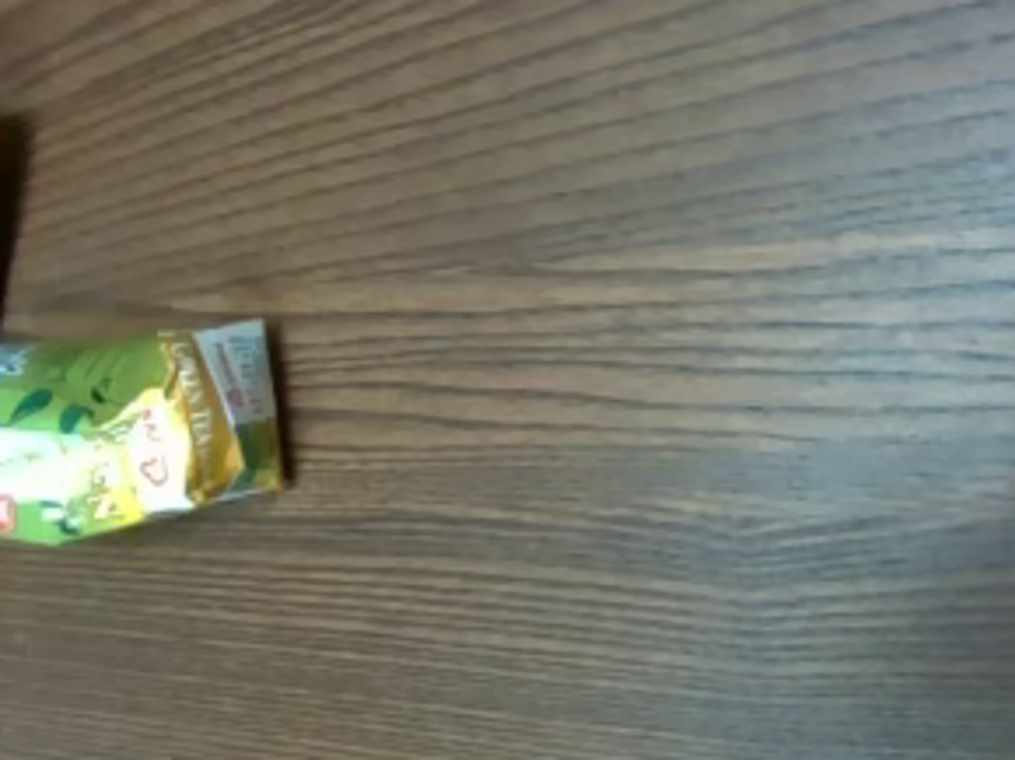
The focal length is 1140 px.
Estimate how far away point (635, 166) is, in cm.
31.4
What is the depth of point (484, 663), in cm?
34.0
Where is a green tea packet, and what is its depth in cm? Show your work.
Pixel: (68, 439)
Endpoints: (71, 344), (98, 531)
Apparent size = sqrt((98 - 71)^2 + (531 - 344)^2) = 189 px
Real size ≈ 6.1 cm
Depth = focal length * real size / apparent size = 1140 * 6.1 / 189 = 36.8 cm
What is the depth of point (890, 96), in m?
0.285
